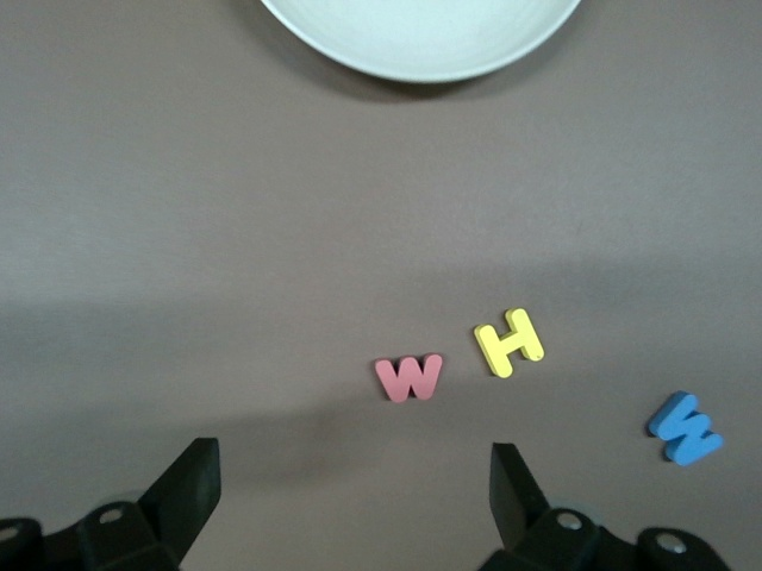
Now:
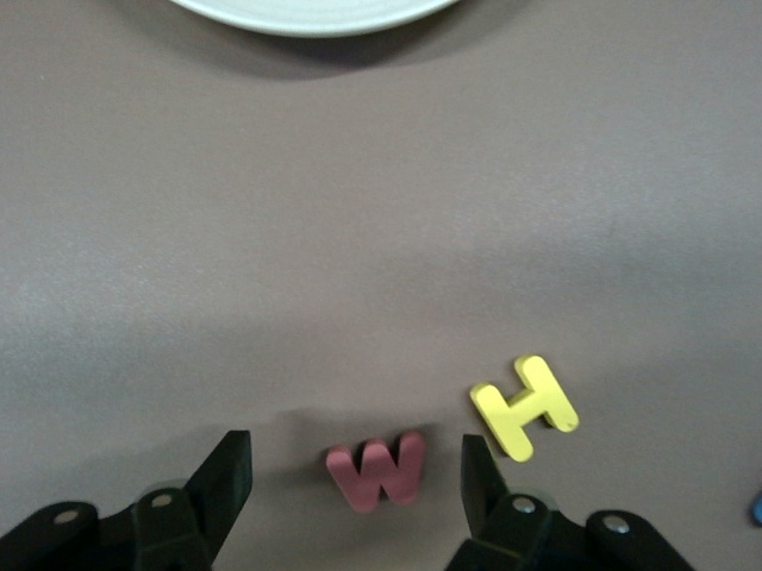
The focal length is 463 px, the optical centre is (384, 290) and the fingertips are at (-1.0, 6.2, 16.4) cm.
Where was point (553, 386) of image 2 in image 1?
[529, 329]
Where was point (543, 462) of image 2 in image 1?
[518, 380]
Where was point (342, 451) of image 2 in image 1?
[386, 360]
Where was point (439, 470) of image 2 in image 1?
[449, 380]
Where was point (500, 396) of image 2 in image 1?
[495, 333]
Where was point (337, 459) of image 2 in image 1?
[383, 365]
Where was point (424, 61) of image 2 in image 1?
[466, 100]
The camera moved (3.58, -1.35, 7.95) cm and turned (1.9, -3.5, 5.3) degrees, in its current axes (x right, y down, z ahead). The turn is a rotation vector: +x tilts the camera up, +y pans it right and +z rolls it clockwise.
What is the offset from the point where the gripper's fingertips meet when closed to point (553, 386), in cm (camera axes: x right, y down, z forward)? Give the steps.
In image 1: (529, 329)
Lens distortion: small
With the camera's turn undone = (529, 329) rotated by (-1.9, 3.5, -5.3) degrees = (565, 330)
Shift in y = 330 - 386 = -56 px
Pixels from centre = 330 - 290 = 40 px
Depth = (focal length × move down - pixels from centre × move ahead) / shift = (463 × (-1.35) - 40 × 7.95) / (-56) = (-625.05 - 318) / (-56) = -943.05 / (-56) = 16.8 cm
Right of the camera = (x - centre x) × depth / focal length = (553 - 384) × 16.8 / 463 = 6.1 cm
Down from the camera = (y - centre y) × depth / focal length = (386 - 290) × 16.8 / 463 = 3.5 cm
From the fingertips = (right, down, depth) - fingertips = (6.1, 3.5, 16.8) - (-1.0, 6.2, 16.4) = (7.1, -2.7, 0.4) cm
Would closing now pinch that exact spot? no
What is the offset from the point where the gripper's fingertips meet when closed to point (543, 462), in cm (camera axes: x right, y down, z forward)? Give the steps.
In image 1: (518, 380)
Lens distortion: small
With the camera's turn undone = (518, 380) rotated by (-1.9, 3.5, -5.3) degrees = (559, 384)
Shift in y = 384 - 462 = -78 px
Pixels from centre = 384 - 290 = 94 px
Depth = (focal length × move down - pixels from centre × move ahead) / shift = (463 × (-1.35) - 94 × 7.95) / (-78) = (-625.05 - 747.3) / (-78) = -1372.35 / (-78) = 17.6 cm
Right of the camera = (x - centre x) × depth / focal length = (543 - 384) × 17.6 / 463 = 6.0 cm
Down from the camera = (y - centre y) × depth / focal length = (462 - 290) × 17.6 / 463 = 6.5 cm
From the fingertips = (right, down, depth) - fingertips = (6.0, 6.5, 17.6) - (-1.0, 6.2, 16.4) = (7.0, 0.3, 1.2) cm
Would closing now pinch that exact spot? no
